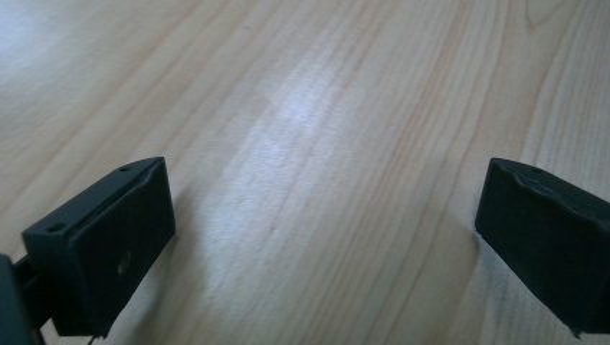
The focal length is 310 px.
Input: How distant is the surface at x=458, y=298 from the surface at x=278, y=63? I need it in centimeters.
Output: Best guess: 10.1cm.
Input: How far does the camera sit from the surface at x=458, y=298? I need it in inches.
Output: It's 3.6in away.
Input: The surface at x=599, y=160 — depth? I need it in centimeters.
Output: 11.0cm or so.
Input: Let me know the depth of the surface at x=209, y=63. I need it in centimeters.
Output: The camera is 12.0cm from the surface at x=209, y=63.
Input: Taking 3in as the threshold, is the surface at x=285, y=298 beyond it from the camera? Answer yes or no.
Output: yes
